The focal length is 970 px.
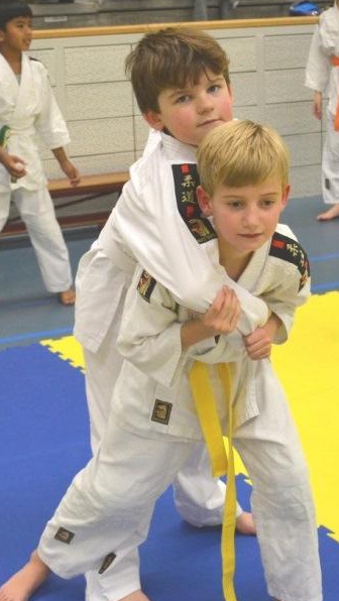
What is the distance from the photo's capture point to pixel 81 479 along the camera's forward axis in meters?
2.57

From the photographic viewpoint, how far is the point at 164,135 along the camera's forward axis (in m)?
2.41

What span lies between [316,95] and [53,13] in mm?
2886

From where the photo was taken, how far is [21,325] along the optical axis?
5.54m

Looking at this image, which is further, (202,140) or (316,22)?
(316,22)

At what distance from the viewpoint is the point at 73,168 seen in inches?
231

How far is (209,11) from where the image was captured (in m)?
10.0

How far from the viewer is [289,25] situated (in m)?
8.93

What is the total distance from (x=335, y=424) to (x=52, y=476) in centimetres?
116

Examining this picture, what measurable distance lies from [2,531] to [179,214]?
144cm

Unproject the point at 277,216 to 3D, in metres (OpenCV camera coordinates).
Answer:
(0.24, -0.19, 2.17)

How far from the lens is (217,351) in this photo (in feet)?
7.63

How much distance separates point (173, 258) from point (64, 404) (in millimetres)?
2154

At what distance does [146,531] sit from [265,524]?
38cm

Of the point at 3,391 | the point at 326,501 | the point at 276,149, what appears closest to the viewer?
the point at 276,149

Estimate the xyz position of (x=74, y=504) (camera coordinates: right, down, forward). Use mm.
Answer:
(-253, 542, 2562)

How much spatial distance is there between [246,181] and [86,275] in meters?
0.73

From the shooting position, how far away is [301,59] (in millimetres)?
9089

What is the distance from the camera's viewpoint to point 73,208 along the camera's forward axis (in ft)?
27.3

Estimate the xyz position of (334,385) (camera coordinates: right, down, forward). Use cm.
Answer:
(73, 38, 430)

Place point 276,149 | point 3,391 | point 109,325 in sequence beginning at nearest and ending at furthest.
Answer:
point 276,149 < point 109,325 < point 3,391

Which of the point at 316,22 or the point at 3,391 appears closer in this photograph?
the point at 3,391

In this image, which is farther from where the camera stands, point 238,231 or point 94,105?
point 94,105
